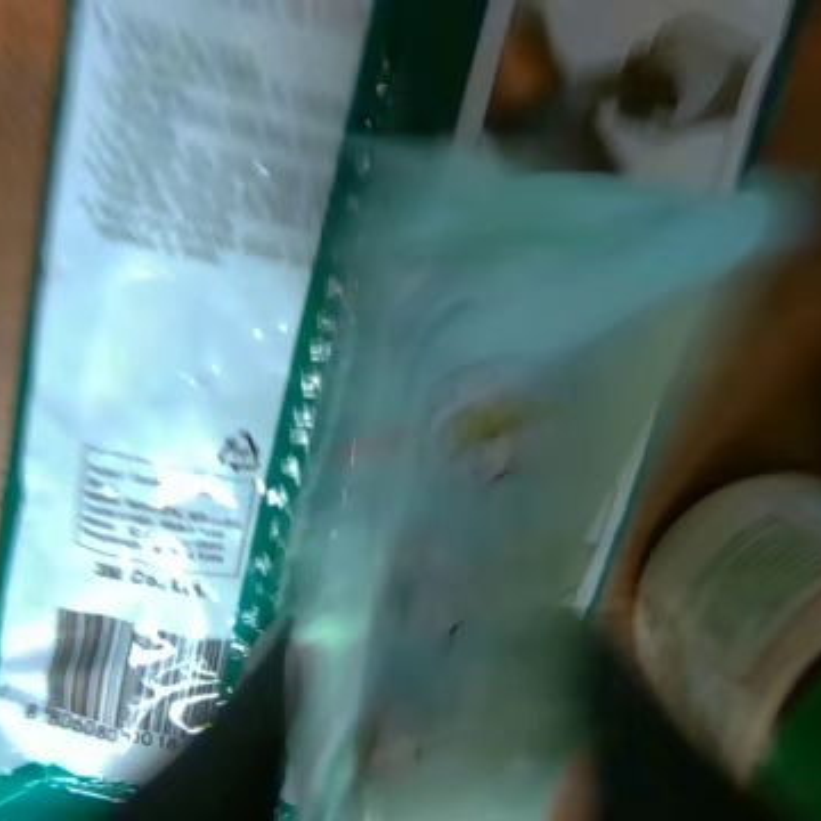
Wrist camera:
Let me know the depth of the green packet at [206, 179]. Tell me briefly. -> Maybe 13.5 cm.
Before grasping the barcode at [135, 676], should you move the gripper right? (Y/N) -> N
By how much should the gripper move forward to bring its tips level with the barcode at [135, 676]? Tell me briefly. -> Roughly 5.1 cm.
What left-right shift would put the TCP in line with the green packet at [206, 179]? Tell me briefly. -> Roughly 4.0 cm left.
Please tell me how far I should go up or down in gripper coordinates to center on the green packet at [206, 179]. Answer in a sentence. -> Move 5.3 cm up.
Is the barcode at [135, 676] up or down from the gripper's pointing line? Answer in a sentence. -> You'd move down.
